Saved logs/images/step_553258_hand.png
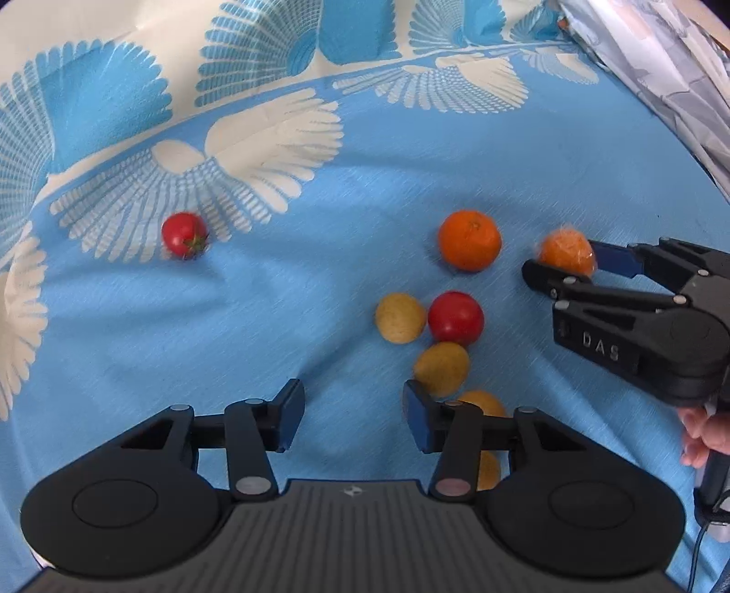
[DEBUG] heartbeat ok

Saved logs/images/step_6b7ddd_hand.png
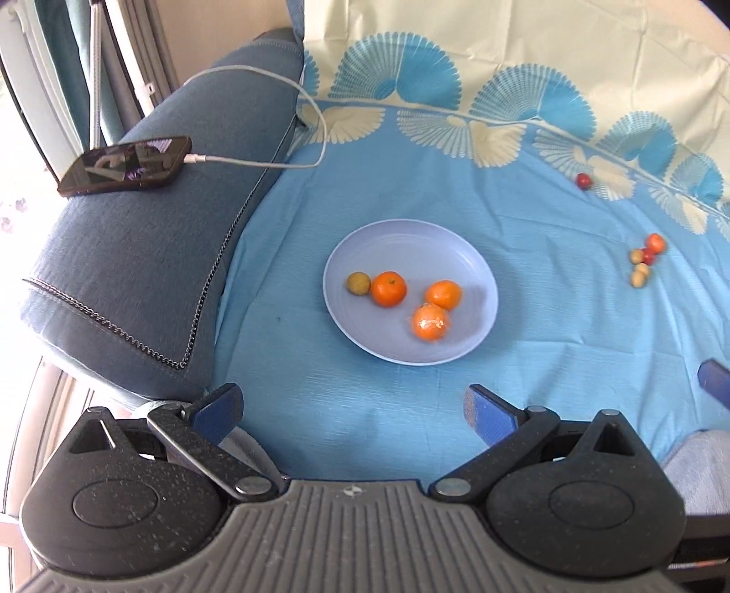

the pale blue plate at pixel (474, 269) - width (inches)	7.8
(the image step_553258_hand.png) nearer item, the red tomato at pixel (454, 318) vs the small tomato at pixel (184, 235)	red tomato
